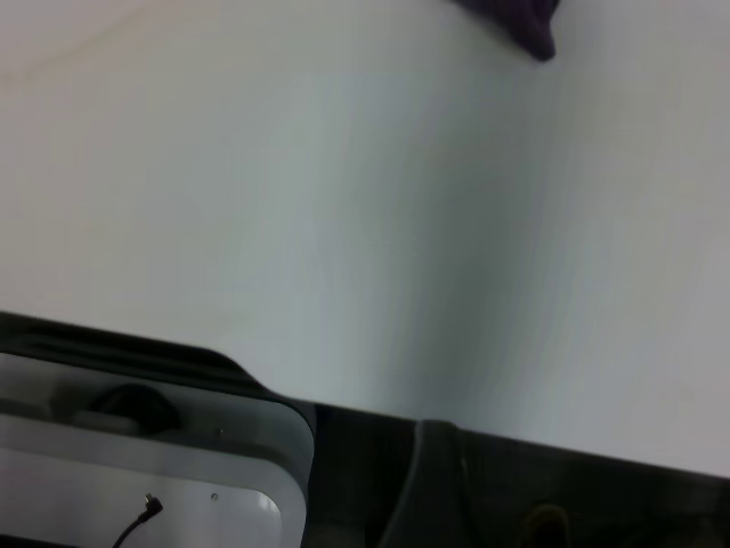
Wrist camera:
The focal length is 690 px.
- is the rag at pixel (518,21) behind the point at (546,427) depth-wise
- No.
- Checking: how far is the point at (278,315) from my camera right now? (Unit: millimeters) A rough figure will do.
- Its depth is about 471 millimetres.
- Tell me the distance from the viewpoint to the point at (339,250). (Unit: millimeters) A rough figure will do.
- That's 463 millimetres.
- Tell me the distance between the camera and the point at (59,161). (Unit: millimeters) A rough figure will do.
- It's roughly 446 millimetres from the lens.
